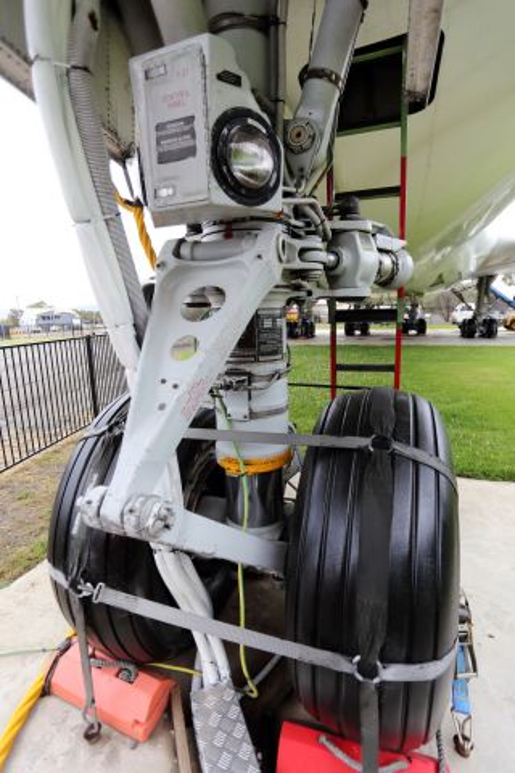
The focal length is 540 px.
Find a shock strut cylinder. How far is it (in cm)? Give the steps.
Position in the image: (258, 414)
Edge pixels: (251, 530), (274, 292)
Span in pixels = √((274 − 251)² + (530 − 292)²) = 239 px
True span ≈ 83.9 cm
Distance = focal length × true span / span in pixels = 540 × 83.9 / 239 = 189.6 cm
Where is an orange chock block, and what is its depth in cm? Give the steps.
Position in the image: (115, 694)
Edge pixels: (53, 672), (161, 712)
Span in pixels = √((161 − 53)² + (712 − 672)²) = 115 px
True span ≈ 41.3 cm
Distance = focal length × true span / span in pixels = 540 × 41.3 / 115 = 193.9 cm
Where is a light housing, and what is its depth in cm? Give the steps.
Position in the image: (245, 157)
Edge pixels: (234, 108), (256, 205)
Span in pixels = √((256 − 234)² + (205 − 108)²) = 99 px
True span ≈ 25.7 cm
Distance = focal length × true span / span in pixels = 540 × 25.7 / 99 = 140.2 cm
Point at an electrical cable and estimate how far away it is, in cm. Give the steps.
Position in the image: (240, 567)
Edge pixels: (218, 393), (250, 696)
Span in pixels = √((250 − 218)² + (696 − 393)²) = 305 px
True span ≈ 109.5 cm
Distance = focal length × true span / span in pixels = 540 × 109.5 / 305 = 193.9 cm
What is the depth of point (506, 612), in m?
2.524
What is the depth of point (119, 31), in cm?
178.9
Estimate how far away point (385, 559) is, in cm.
147.6
